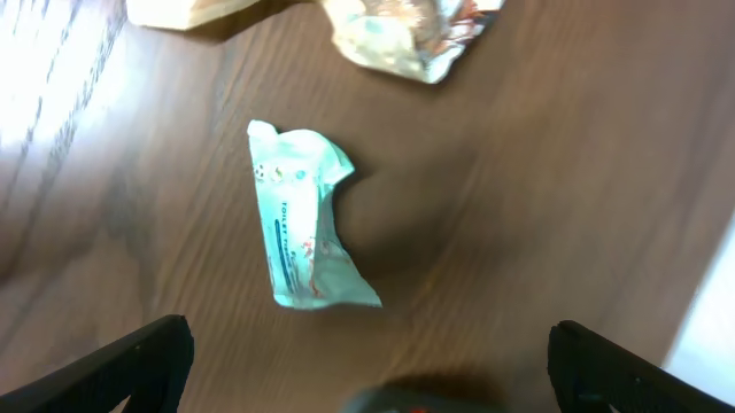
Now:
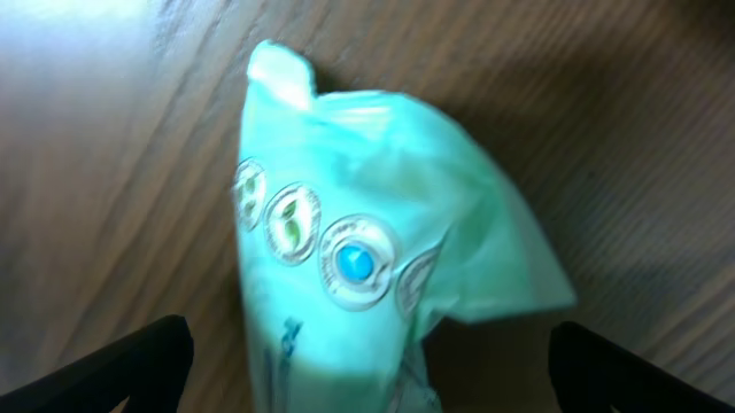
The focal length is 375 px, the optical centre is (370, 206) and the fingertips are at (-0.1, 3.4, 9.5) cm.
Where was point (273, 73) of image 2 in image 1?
[259, 130]
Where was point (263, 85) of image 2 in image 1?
[257, 135]
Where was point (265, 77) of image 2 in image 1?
[255, 132]
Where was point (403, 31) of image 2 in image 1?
[303, 110]
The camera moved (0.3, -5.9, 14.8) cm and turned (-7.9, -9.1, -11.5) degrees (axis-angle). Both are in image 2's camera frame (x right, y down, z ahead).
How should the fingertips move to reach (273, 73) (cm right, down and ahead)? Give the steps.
In image 1: (259, 130)
Lens distortion: small
Without the rotation = (259, 130) rotated by (7.9, 9.1, 11.5) degrees = (340, 63)
Parallax in x = 340 − 273 = 67 px
Pixels from centre = 340 − 370 = -30 px
Depth = (focal length × move right − pixels from centre × move ahead) / parallax = (375 × 0.3 − (-30) × 14.8) / 67 = (112.5 − (-444)) / 67 = 556.5 / 67 = 8.3 cm
Right of the camera = (x − centre x) × depth / focal length = (273 − 370) × 8.3 / 375 = -2.1 cm
Down from the camera = (y − centre y) × depth / focal length = (73 − 206) × 8.3 / 375 = -2.9 cm
Offset = (right, down, depth) − fingertips = (-2.1, -2.9, 8.3) − (-0.1, 3.4, 9.5) = (-2.0, -6.3, -1.2) cm
Between the fingers? no
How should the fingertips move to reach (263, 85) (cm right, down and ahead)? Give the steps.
In image 1: (257, 135)
Lens distortion: small
Without the rotation = (257, 135) rotated by (7.9, 9.1, 11.5) degrees = (338, 67)
Parallax in x = 338 − 263 = 75 px
Pixels from centre = 338 − 370 = -32 px
Depth = (focal length × move right − pixels from centre × move ahead) / parallax = (375 × 0.3 − (-32) × 14.8) / 75 = (112.5 − (-473.6)) / 75 = 586.1 / 75 = 7.8 cm
Right of the camera = (x − centre x) × depth / focal length = (263 − 370) × 7.8 / 375 = -2.2 cm
Down from the camera = (y − centre y) × depth / focal length = (85 − 206) × 7.8 / 375 = -2.5 cm
Offset = (right, down, depth) − fingertips = (-2.2, -2.5, 7.8) − (-0.1, 3.4, 9.5) = (-2.1, -5.9, -1.7) cm
Between the fingers? no
